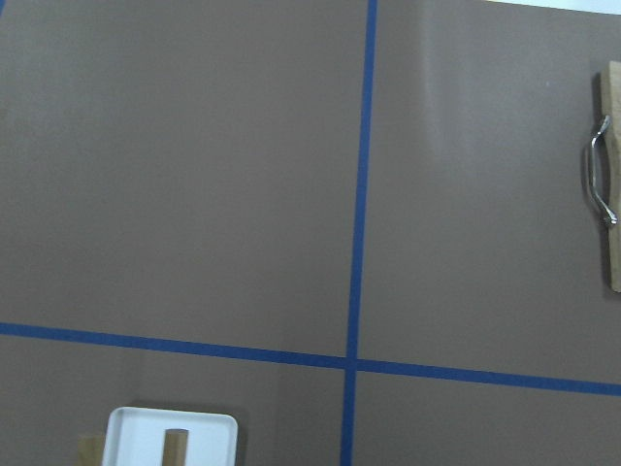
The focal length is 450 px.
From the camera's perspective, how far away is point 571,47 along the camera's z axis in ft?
1.59

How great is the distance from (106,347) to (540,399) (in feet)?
1.28

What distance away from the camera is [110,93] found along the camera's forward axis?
0.49 m

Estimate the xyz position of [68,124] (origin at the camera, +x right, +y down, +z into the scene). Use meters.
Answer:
(-0.257, -0.118, 0.478)

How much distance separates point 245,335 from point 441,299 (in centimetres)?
18.2

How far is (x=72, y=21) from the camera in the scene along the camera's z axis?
0.51 meters

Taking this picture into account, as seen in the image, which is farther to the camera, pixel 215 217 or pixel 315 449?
pixel 215 217

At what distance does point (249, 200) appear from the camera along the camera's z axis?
448 millimetres

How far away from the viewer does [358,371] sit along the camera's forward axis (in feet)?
1.32

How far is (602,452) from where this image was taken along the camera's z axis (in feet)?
1.24

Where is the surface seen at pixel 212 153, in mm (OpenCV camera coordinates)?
(-102, -84, 463)

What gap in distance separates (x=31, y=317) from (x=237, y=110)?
28.5 centimetres

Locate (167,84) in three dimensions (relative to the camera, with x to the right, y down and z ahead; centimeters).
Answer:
(-15.5, -16.3, 48.7)

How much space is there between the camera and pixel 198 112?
0.48 meters

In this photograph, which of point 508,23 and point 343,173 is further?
point 508,23

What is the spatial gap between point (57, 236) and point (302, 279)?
9.67 inches

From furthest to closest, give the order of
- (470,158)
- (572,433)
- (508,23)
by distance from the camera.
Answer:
1. (508,23)
2. (470,158)
3. (572,433)

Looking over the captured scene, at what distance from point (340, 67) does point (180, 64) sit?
0.17m

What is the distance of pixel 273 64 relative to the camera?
489 mm

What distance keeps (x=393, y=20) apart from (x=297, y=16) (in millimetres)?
107

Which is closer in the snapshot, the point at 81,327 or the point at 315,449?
the point at 315,449

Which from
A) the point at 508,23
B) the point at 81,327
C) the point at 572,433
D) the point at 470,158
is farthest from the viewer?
the point at 508,23

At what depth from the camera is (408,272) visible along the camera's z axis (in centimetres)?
42.4
